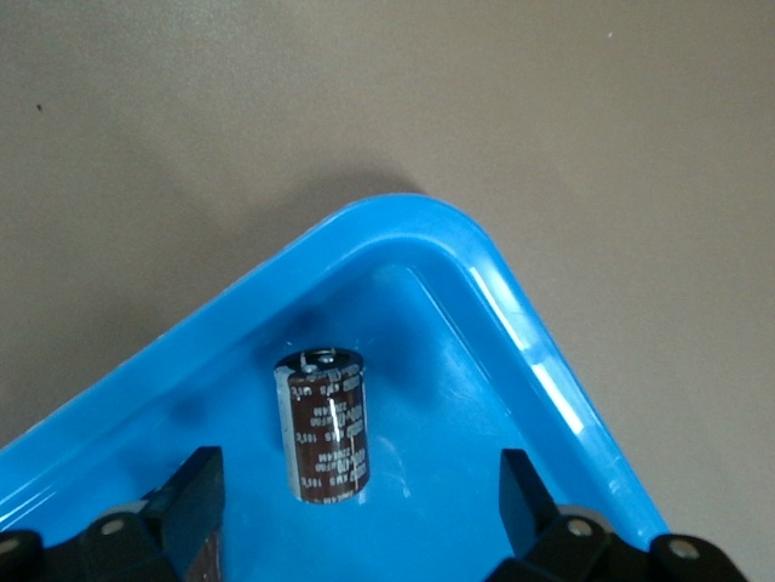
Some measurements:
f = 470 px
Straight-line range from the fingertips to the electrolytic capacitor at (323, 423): 1 in.
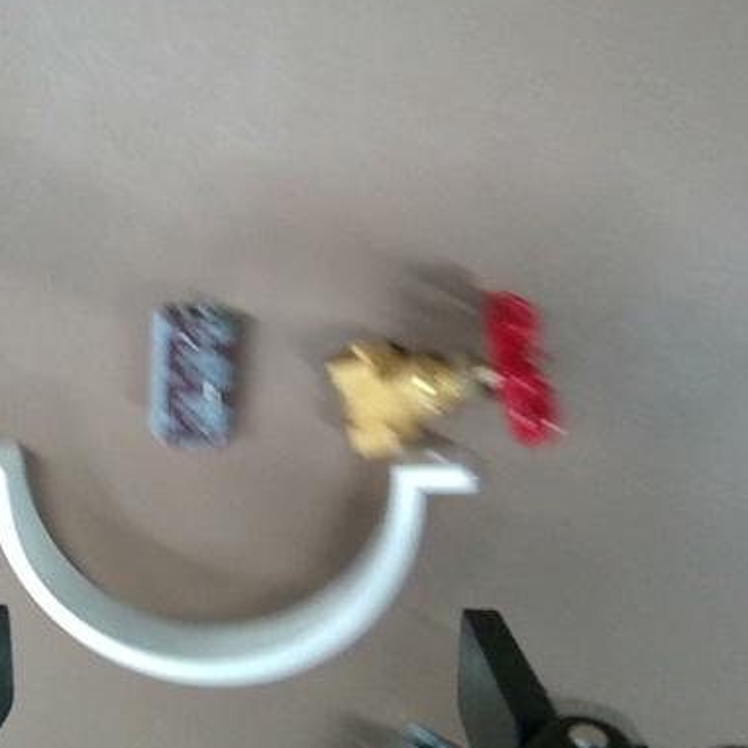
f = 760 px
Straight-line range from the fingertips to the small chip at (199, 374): 5 in.
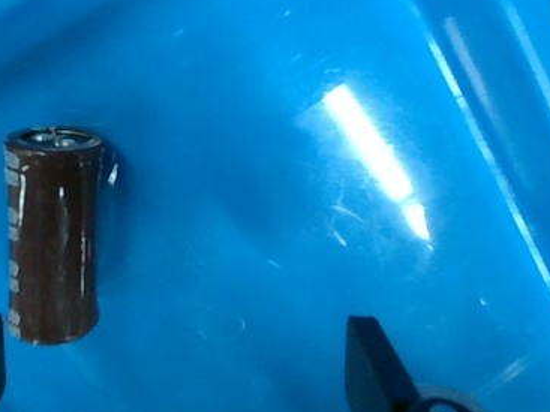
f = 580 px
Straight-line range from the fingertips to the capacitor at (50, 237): 2 in.
